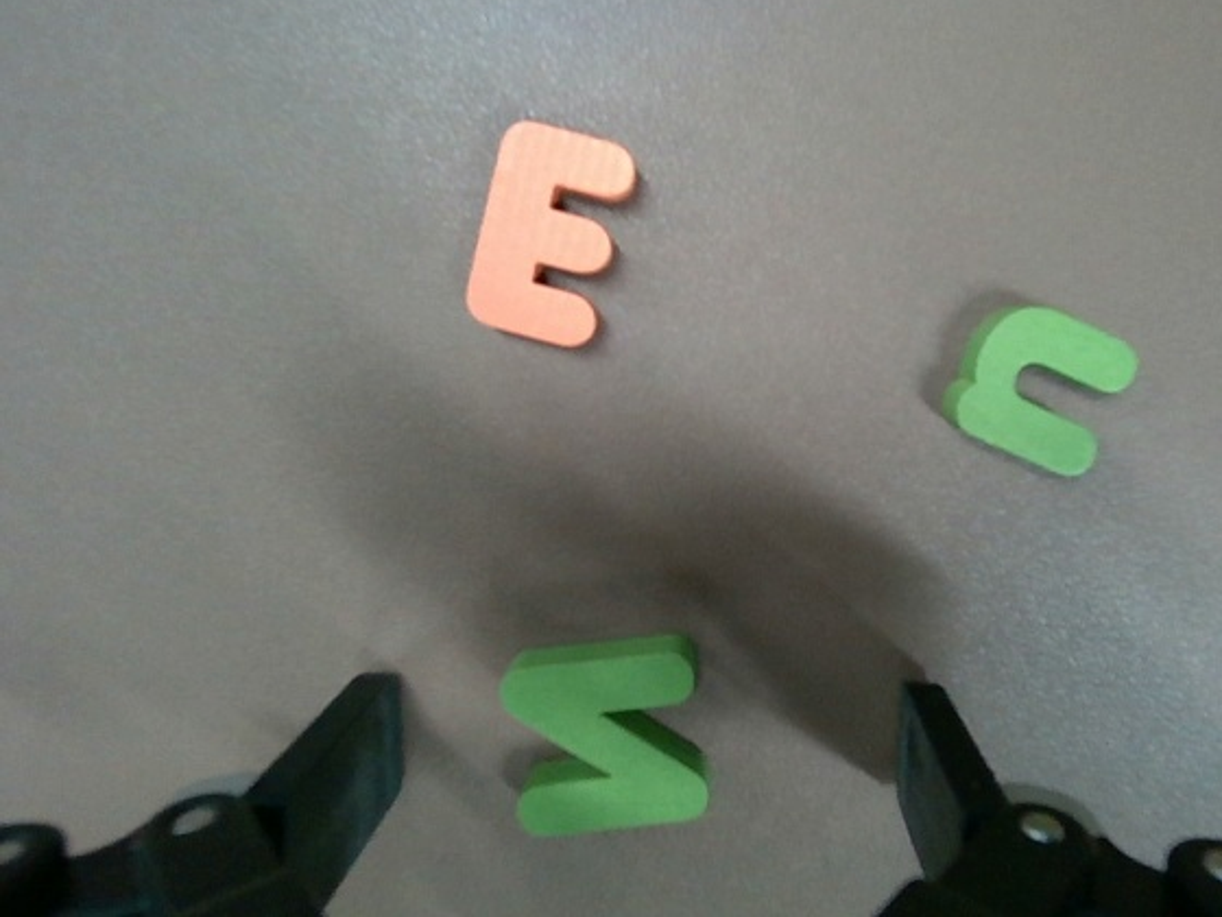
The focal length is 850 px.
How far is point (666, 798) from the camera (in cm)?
14.1
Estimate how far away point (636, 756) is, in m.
0.140
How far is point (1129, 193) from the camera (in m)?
0.136
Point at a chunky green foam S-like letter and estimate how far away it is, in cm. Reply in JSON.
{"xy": [638, 773], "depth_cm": 14.0}
